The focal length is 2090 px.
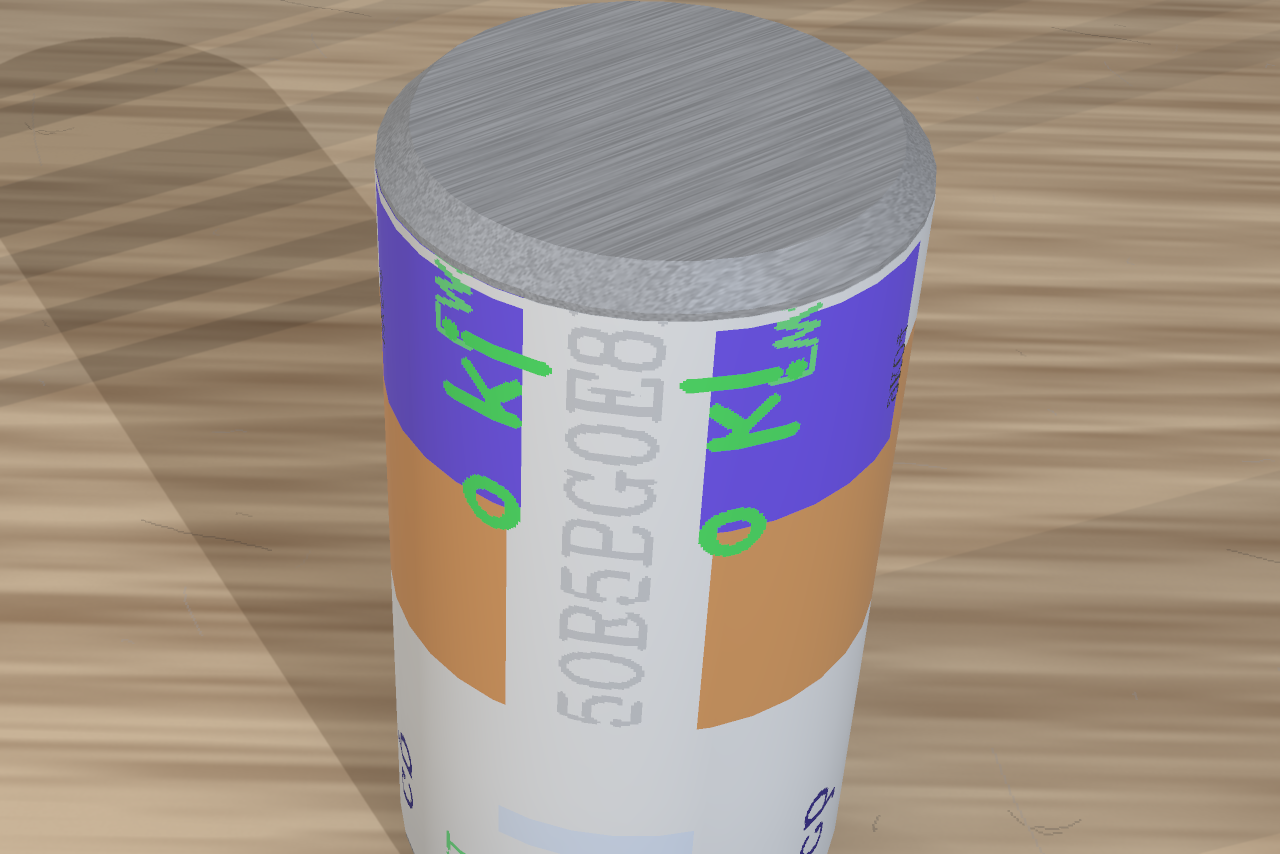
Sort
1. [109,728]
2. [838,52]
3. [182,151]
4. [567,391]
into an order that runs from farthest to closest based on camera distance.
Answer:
[182,151]
[109,728]
[838,52]
[567,391]

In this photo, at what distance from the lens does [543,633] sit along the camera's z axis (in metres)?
0.254

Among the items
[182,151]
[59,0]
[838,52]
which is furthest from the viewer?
[59,0]

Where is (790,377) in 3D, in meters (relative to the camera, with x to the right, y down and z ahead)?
(0.017, -0.005, 0.231)

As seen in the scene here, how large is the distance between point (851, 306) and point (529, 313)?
36 mm

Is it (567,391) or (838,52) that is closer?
(567,391)

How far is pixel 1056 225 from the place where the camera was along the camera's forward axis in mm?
453

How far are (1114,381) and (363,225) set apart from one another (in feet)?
0.519

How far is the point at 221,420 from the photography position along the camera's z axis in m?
0.389

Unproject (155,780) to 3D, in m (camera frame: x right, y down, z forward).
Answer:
(-0.074, 0.054, 0.321)

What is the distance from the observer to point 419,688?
0.279 meters

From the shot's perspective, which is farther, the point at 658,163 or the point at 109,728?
the point at 109,728

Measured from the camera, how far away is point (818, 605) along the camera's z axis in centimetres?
26.0

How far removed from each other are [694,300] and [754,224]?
13 millimetres

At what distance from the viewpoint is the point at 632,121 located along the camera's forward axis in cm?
24.3

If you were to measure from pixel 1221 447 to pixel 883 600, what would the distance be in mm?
82

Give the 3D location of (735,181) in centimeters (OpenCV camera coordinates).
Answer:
(1.1, -2.7, 23.4)

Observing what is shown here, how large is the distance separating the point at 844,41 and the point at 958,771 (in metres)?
0.235

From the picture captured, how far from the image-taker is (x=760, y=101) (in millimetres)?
248

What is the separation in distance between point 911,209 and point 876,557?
57 mm

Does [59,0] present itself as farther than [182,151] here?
Yes

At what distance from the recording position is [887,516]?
1.235ft

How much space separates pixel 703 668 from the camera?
0.256 meters
